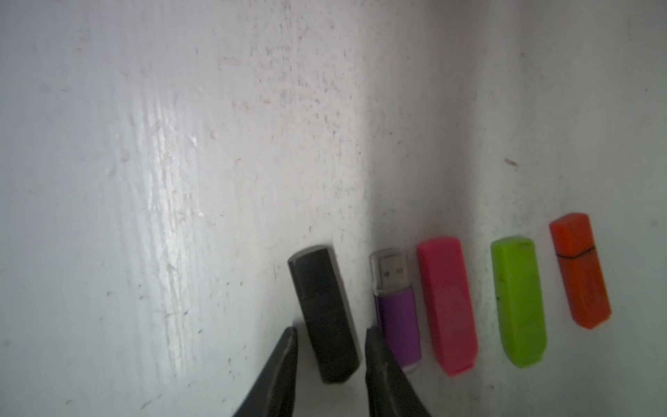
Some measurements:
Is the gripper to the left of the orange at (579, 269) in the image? yep
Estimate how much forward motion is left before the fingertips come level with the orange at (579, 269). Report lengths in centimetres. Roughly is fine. 3 cm
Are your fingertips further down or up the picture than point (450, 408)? up
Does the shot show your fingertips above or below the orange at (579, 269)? below
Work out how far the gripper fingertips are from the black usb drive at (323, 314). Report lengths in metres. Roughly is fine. 0.01 m
